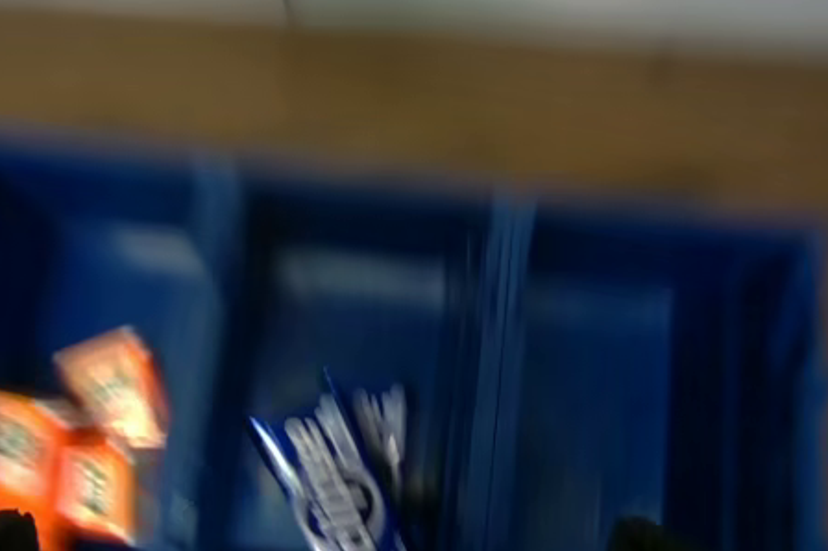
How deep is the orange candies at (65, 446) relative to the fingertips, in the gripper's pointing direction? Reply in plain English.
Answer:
The orange candies at (65, 446) lies ahead of the gripper tips, along the gripper axis, by 11.2 centimetres.
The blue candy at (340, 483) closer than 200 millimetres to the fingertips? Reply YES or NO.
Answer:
YES
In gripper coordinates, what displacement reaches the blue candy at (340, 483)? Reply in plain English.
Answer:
Measured from the fingertips in the tool frame, the blue candy at (340, 483) lies 0.3 centimetres to the right, 7.7 centimetres down and 9.2 centimetres forward.
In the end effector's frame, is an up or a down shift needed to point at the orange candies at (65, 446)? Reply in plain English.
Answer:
In the gripper's frame, the vertical direction toward the orange candies at (65, 446) is down.
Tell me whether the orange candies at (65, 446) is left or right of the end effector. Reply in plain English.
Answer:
The orange candies at (65, 446) is positioned to the gripper's left.
